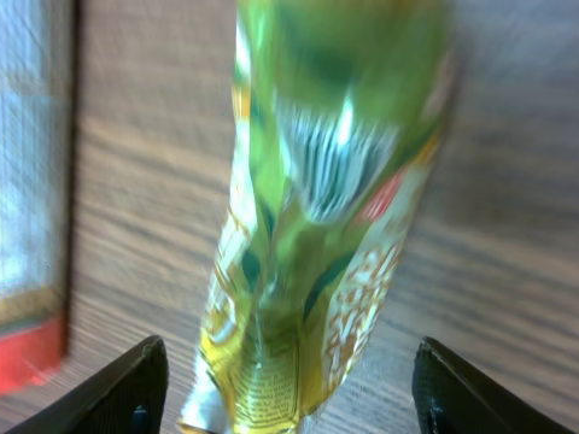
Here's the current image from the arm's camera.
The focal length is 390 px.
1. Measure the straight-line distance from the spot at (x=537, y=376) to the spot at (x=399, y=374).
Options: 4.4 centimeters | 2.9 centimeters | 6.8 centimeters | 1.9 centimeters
4.4 centimeters
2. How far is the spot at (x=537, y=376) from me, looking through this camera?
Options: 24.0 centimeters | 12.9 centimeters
12.9 centimeters
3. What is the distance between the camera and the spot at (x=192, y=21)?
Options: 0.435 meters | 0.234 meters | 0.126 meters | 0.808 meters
0.126 meters
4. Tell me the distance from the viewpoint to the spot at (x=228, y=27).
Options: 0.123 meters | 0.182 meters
0.123 meters
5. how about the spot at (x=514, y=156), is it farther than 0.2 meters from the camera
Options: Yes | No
No
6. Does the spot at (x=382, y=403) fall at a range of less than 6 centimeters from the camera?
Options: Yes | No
No
